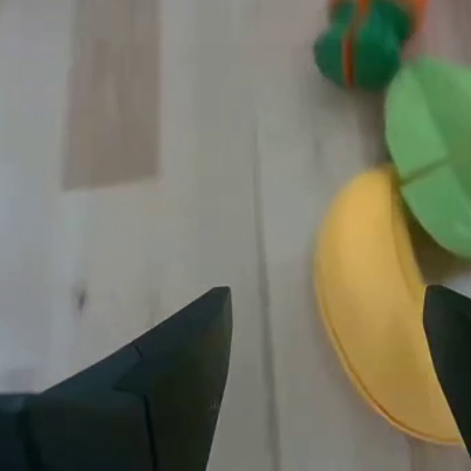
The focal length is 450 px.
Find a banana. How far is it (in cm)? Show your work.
Location: (370, 280)
Edges: (343, 188), (407, 431)
Size in pixels = sqrt((407 - 343)^2 + (431 - 188)^2) = 251 px
Real size ≈ 7.9 cm
Depth = focal length * real size / size in pixels = 450 * 7.9 / 251 = 14.2 cm
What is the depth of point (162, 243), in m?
0.184
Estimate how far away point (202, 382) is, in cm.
8.0
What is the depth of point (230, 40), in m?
0.209
